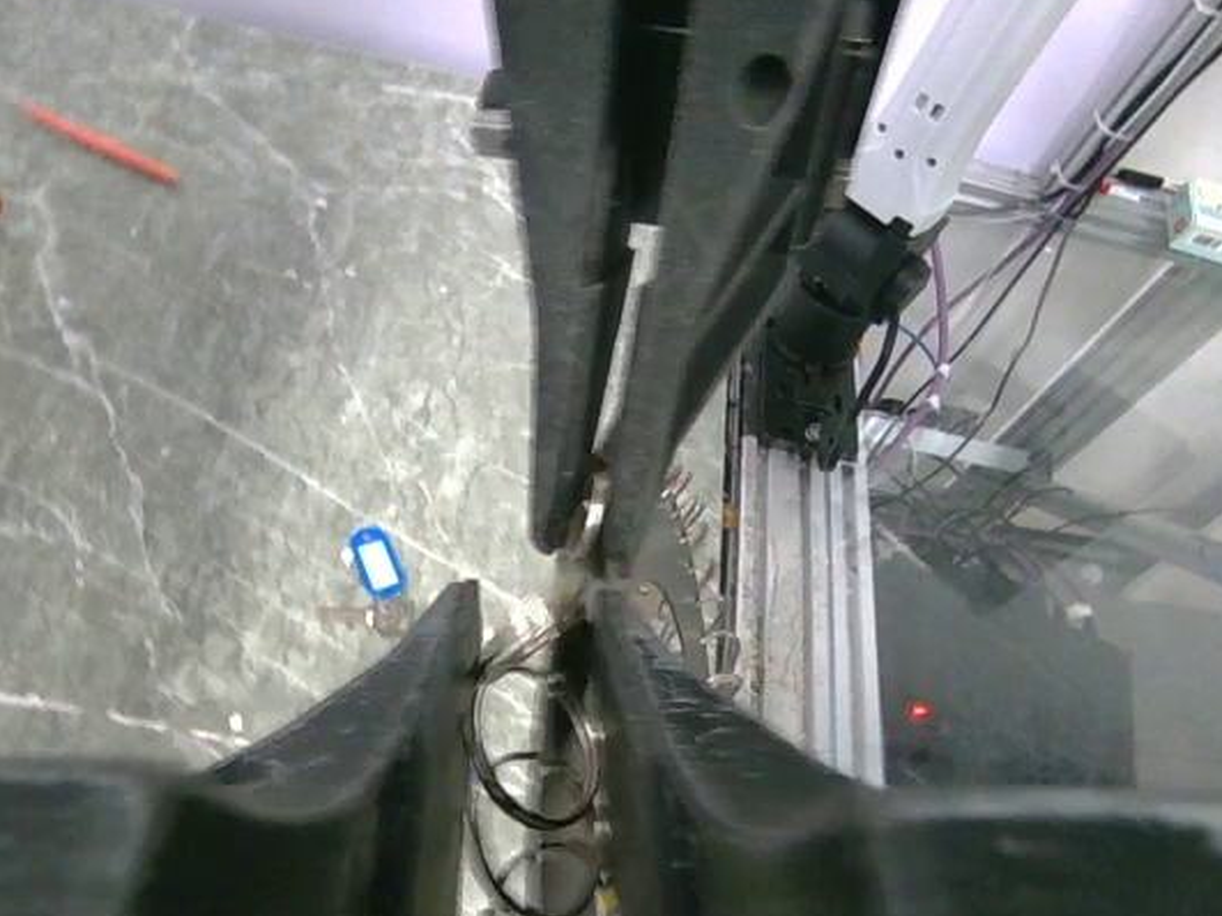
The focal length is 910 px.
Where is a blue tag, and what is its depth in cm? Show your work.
Position in the image: (376, 558)
Edges: (368, 528), (388, 597)
Apparent size = sqrt((388 - 368)^2 + (597 - 528)^2) = 72 px
Actual size: about 4.4 cm
Depth = focal length * actual size / apparent size = 910 * 4.4 / 72 = 55.6 cm
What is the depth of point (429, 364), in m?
0.611
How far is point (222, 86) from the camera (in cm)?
73.0
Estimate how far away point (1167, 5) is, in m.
0.696
